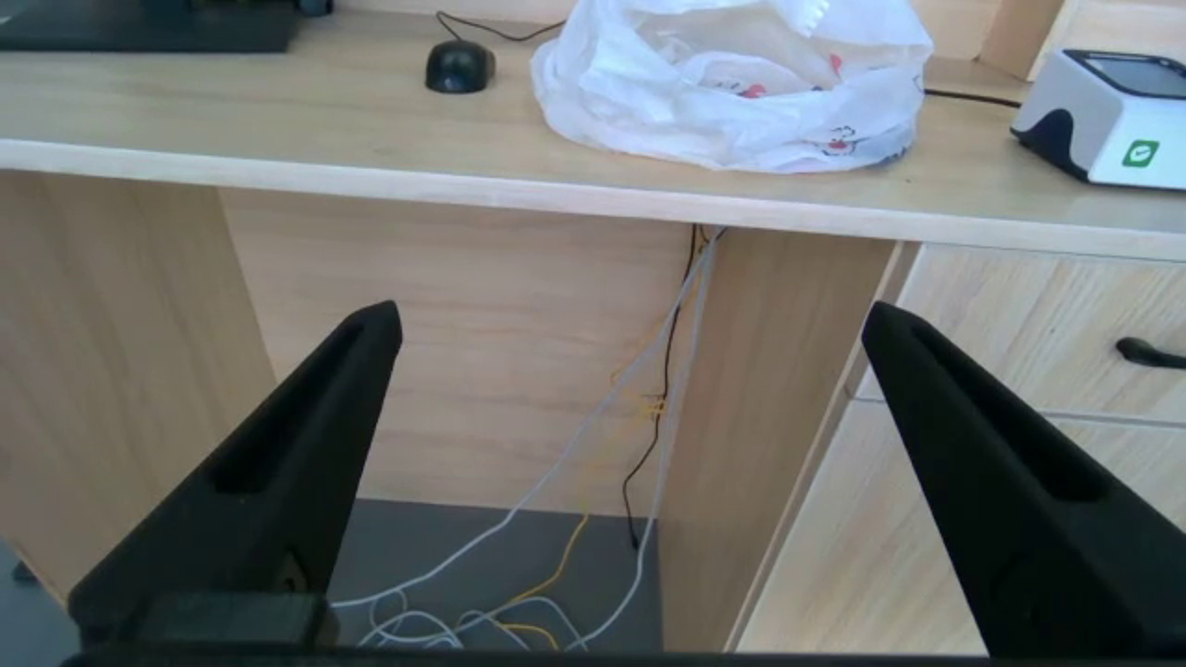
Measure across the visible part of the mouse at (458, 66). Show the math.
True size ≈ 5.7 cm
Endpoints: (427, 66), (493, 66)
Apparent size = 493 - 427 = 66 px
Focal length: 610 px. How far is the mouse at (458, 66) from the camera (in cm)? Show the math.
Distance = focal length * true size / apparent size = 610 * 5.7 / 66 = 52.7 cm
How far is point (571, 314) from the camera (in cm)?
102.1
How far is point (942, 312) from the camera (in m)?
0.421
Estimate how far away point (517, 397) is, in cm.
114.4
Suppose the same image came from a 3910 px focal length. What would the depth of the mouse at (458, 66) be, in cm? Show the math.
Distance = focal length * true size / apparent size = 3910 * 5.7 / 66 = 337.7 cm
